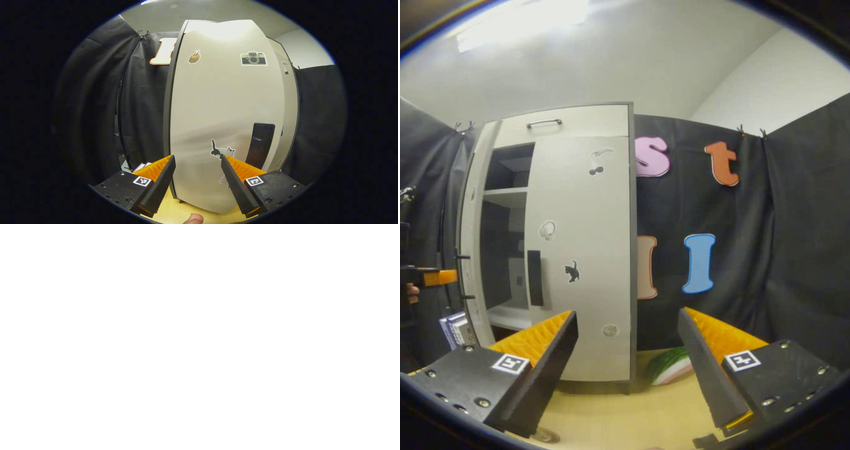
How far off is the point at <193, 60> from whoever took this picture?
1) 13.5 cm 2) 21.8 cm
2
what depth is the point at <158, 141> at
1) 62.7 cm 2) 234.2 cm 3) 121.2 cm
1
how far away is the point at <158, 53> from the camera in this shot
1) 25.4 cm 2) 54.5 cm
2
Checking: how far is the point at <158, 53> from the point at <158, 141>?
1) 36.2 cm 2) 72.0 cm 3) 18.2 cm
2
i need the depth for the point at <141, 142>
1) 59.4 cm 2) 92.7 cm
1
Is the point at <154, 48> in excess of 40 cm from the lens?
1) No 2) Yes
2
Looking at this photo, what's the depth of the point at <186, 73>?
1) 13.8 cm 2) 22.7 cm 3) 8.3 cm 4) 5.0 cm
2
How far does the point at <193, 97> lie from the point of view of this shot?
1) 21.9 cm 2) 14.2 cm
1
